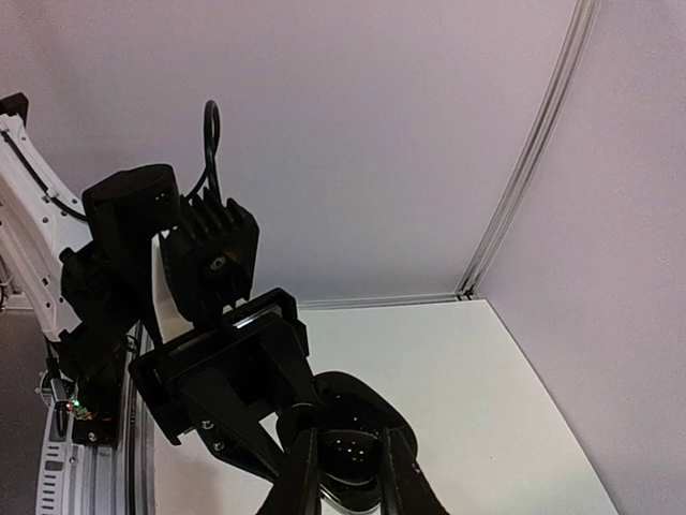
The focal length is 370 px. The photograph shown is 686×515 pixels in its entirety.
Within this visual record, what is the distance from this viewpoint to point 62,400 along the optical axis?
31.3cm

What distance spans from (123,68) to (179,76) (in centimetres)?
8.3

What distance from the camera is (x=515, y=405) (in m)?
0.586

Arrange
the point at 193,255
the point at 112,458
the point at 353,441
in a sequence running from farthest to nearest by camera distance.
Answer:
1. the point at 112,458
2. the point at 193,255
3. the point at 353,441

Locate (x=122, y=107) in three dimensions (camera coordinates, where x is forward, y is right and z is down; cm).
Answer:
(42.1, -31.3, -20.9)

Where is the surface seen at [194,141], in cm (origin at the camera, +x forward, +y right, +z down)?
(48.9, -22.0, -16.9)

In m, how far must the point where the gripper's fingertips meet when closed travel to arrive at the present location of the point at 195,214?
0.094

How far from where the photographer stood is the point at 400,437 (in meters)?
0.084

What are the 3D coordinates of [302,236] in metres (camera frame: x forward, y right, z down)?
(0.657, -0.075, -0.036)

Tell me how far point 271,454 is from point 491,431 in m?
0.534

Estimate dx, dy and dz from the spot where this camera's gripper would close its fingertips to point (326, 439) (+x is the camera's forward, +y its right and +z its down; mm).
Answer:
(-6, -6, -5)

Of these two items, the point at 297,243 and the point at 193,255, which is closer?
the point at 193,255

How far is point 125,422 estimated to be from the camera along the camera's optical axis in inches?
16.24

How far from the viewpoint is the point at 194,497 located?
1.193 ft

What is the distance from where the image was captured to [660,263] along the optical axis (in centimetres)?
41.7

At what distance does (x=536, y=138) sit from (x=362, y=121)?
1.217 feet

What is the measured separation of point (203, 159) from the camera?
51.0cm

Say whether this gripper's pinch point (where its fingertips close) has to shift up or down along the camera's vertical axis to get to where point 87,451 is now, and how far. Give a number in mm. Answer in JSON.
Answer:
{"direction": "down", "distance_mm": 209}

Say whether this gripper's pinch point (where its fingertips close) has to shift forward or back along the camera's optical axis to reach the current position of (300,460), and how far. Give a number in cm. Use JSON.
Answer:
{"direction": "back", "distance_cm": 1.8}

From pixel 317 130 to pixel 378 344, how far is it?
0.384 m

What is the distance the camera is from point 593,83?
50.9cm

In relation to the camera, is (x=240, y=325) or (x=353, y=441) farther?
(x=240, y=325)

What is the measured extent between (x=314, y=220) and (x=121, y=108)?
37.1 cm

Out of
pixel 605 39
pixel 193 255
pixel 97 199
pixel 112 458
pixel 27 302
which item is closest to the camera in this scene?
pixel 193 255

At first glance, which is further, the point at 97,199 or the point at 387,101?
the point at 387,101

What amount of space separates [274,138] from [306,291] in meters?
0.330

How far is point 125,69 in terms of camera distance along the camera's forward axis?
389 mm
